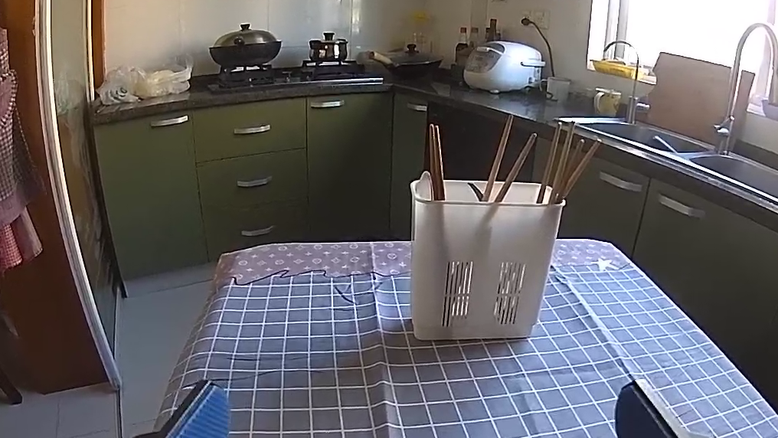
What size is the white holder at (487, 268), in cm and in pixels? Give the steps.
Actual span: about 13.7 cm
Edges: (412, 257), (551, 257)
Span in the image = 551 - 412 = 139 px
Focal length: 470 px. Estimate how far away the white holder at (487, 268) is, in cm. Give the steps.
Distance from the camera = focal length * actual span / span in the image = 470 * 13.7 / 139 = 46.3 cm
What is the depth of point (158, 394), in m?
1.28
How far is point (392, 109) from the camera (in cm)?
199.2
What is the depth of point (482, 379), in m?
0.44
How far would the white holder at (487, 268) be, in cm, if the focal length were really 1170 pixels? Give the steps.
Distance from the camera = focal length * actual span / span in the image = 1170 * 13.7 / 139 = 115.3 cm
